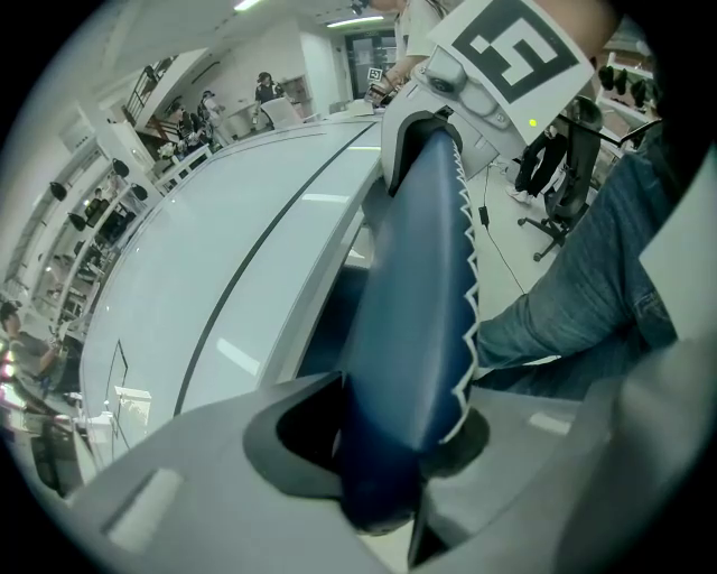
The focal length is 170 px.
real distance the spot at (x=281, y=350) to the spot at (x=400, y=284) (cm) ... 7.3
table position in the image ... (x=214, y=269)
